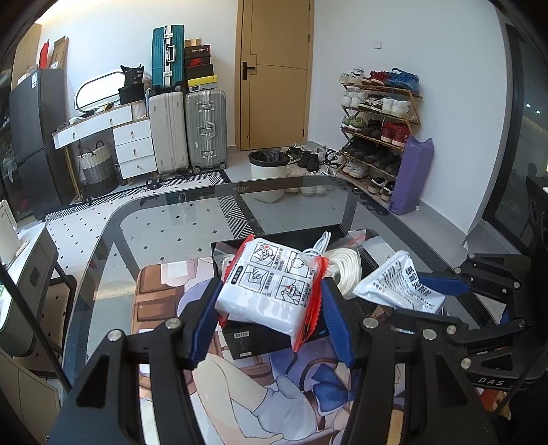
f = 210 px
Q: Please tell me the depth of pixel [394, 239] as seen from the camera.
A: 38.7cm
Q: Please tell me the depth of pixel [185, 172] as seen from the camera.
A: 170.2cm
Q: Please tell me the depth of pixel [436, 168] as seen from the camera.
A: 115.2cm
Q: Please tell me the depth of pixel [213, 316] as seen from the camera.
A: 9.5cm
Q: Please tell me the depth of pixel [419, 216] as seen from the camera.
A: 130.1cm
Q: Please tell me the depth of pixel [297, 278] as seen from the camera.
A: 11.1cm
